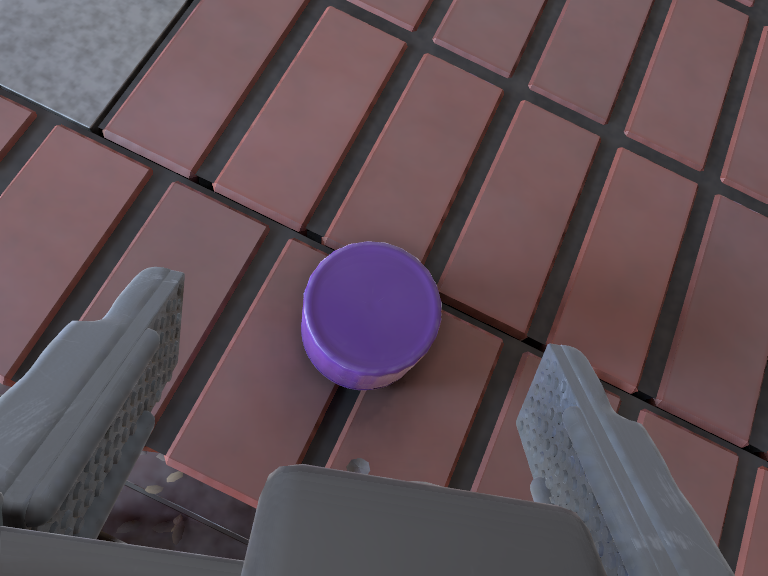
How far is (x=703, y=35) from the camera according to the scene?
0.36 meters

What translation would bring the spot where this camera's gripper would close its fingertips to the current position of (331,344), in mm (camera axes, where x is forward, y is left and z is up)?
(72, 15, -5)

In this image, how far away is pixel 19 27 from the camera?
0.971 feet

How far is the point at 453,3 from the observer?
0.34 m

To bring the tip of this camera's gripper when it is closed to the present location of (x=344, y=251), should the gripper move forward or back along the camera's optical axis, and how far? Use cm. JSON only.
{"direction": "forward", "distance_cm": 8.4}

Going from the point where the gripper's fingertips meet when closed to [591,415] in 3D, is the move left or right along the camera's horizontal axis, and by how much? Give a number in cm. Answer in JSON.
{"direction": "right", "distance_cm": 5.2}

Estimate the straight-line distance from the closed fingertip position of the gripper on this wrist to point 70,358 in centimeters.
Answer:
7.2

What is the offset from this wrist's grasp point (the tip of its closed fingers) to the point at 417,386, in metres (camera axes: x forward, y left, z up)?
(0.112, -0.021, -0.028)

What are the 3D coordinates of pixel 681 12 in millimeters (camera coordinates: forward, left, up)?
(361, -183, 169)

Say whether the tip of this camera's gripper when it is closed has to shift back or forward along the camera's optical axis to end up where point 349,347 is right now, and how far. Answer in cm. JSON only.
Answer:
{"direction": "forward", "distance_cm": 7.2}

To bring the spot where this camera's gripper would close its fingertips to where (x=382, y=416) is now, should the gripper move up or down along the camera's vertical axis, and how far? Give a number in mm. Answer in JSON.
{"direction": "down", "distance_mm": 40}

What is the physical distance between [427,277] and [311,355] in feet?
0.20

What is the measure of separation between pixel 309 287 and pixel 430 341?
5.3cm

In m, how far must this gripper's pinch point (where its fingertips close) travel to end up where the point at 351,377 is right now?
0.08

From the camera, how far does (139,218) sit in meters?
0.28

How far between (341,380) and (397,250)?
6.1 centimetres

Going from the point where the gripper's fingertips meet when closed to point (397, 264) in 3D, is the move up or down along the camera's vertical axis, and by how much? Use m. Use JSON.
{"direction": "up", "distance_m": 0.027}

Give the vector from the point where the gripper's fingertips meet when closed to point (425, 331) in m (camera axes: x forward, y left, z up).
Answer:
(0.079, -0.023, 0.000)

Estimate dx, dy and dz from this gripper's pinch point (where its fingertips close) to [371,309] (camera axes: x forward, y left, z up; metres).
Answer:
(0.078, -0.001, 0.009)

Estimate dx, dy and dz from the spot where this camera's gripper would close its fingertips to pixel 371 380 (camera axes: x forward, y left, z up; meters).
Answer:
(0.082, -0.001, -0.021)
